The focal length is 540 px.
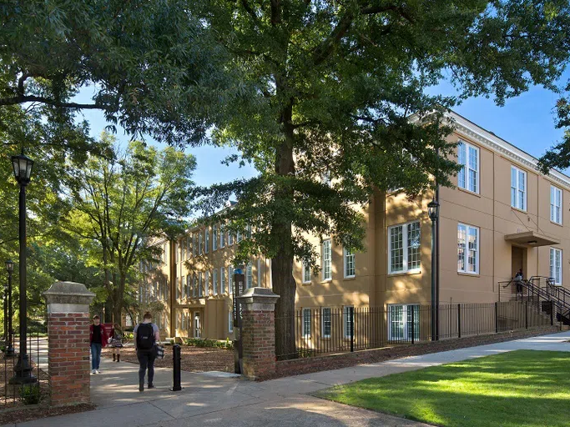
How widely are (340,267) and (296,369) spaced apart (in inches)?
493

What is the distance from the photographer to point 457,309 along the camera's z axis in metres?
20.5

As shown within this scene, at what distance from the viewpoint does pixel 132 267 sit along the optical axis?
40.5 metres

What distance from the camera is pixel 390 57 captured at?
56.0ft

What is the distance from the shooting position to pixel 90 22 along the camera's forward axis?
6.77m

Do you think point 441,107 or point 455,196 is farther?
point 455,196

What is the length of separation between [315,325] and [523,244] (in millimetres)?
10546

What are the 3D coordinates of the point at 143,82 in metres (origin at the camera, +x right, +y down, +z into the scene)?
(-1.99, -1.85, 7.82)

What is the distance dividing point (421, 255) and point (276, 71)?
1017 centimetres

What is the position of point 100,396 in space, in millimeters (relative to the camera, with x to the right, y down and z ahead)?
(-3466, 3456, 10502)

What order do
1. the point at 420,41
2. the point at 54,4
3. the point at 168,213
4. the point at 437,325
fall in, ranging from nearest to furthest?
the point at 54,4
the point at 420,41
the point at 437,325
the point at 168,213

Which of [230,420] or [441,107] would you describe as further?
[441,107]

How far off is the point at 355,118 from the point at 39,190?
12205 millimetres

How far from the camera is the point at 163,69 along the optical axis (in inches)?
305

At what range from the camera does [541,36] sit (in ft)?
45.3

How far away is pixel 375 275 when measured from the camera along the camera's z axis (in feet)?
76.7

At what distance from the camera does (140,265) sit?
2255 inches

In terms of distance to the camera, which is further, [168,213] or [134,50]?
[168,213]

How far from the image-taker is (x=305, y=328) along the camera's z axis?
27035 mm

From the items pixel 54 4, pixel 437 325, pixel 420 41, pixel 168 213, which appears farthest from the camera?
pixel 168 213

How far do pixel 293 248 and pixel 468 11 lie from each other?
806 cm

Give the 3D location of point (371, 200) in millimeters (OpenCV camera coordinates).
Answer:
(3713, -552, 23052)

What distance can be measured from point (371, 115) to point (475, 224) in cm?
888
